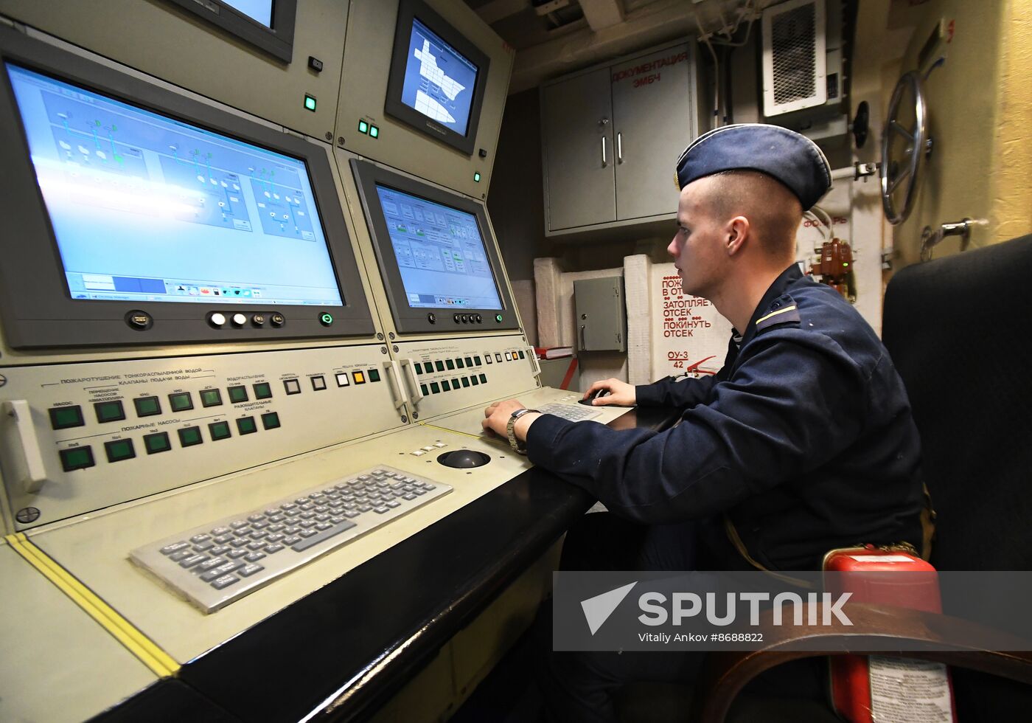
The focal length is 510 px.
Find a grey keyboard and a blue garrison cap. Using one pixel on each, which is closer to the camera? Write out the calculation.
Grey keyboard: pixel (281, 536), depth ≈ 53.8 cm
Blue garrison cap: pixel (760, 156), depth ≈ 80.8 cm
Depths: 53.8 < 80.8
Closer to the camera: grey keyboard
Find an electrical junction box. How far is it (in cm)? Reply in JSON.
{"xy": [601, 314], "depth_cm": 191.0}
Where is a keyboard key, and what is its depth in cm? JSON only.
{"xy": [321, 536], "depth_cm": 54.0}
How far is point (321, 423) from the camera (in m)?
0.80
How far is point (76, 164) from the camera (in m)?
0.68
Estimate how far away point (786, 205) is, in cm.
81.0
